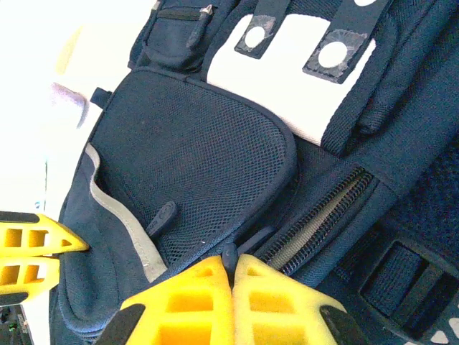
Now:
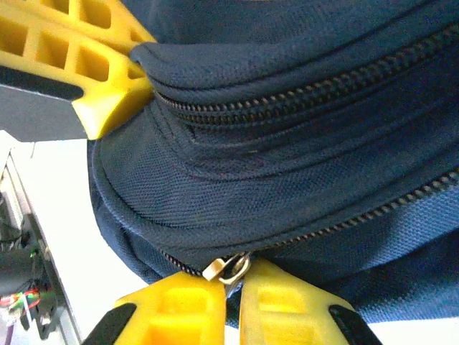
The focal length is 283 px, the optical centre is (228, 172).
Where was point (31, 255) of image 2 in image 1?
[10, 329]
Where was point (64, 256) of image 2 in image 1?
[41, 326]
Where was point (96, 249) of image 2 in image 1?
hidden
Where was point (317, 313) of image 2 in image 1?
on the gripper
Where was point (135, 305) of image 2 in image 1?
on the gripper
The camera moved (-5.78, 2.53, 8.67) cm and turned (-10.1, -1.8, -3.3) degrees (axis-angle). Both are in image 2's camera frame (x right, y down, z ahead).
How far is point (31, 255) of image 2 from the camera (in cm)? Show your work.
In image 1: (10, 329)
Lens distortion: small
Corrected for the turn = (10, 329) rotated by (10.1, 1.8, 3.3) degrees = (32, 255)
Disparity in x = 32 - 31 = 1 px, too small to triangulate
Depth ~ 40.6 cm
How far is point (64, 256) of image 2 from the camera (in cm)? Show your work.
In image 1: (41, 326)
Lens distortion: small
Corrected for the turn = (41, 326) rotated by (10.1, 1.8, 3.3) degrees = (60, 255)
Disparity in x = 60 - 64 = -4 px, too small to triangulate
Depth ~ 38.3 cm
